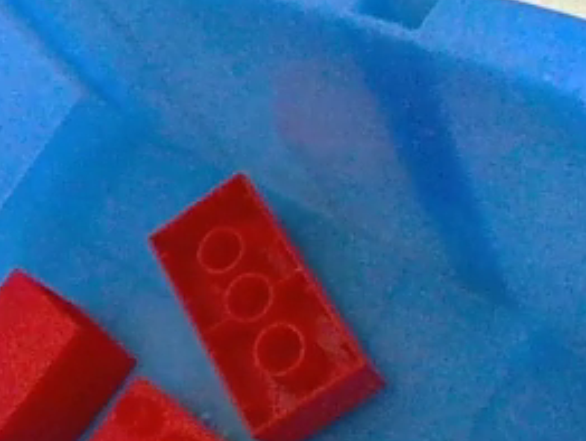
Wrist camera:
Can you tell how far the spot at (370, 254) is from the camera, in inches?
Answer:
About 9.4 inches from the camera.
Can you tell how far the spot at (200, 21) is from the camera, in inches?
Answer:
About 6.8 inches from the camera.
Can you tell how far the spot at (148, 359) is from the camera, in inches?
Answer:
About 9.8 inches from the camera.
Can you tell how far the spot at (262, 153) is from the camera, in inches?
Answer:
About 9.1 inches from the camera.
